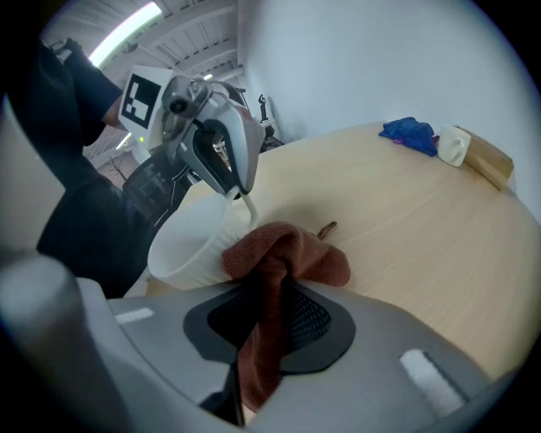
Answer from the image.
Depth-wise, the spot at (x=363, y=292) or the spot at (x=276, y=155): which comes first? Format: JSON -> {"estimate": "spot at (x=363, y=292)"}
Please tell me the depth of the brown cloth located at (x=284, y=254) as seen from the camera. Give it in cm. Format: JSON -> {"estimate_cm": 10.4}
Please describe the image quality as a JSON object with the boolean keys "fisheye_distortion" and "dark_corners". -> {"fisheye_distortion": true, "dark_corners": true}
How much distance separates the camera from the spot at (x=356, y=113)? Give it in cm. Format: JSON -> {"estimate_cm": 62.0}
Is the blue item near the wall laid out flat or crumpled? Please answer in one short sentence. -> The blue item is crumpled.
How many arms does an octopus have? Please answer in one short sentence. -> An octopus has eight arms.
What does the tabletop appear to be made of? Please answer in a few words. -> Light-coloured wood or wood laminate
